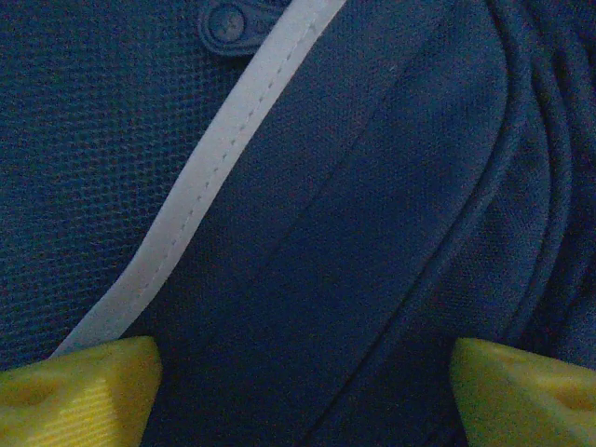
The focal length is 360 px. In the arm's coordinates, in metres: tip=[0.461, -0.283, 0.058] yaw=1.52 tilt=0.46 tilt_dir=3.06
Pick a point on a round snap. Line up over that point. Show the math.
Round snap: at (225, 20)
Spot straight below the gripper: (302, 356)
Error right in the picture ≈ -0.018 m
Error up in the picture ≈ 0.081 m
Picture right, in the arm's axes = (cos(yaw), sin(yaw)) = (cos(1.52), sin(1.52)) = (0.051, 0.999)
Picture up, in the arm's axes = (-sin(yaw), cos(yaw)) = (-0.999, 0.051)
Move = error right × picture right + error up × picture up = -0.018 × (0.051, 0.999) + 0.081 × (-0.999, 0.051) = (-0.082, -0.014) m
Goal = tip + move = (0.461, -0.283) + (-0.082, -0.014) = (0.379, -0.297) m
Distance to move = √((-0.082)² + (-0.014)²) = 0.083 m
Lined up before moving (within 0.02 m)? 0.083 ≥ 0.02, so no
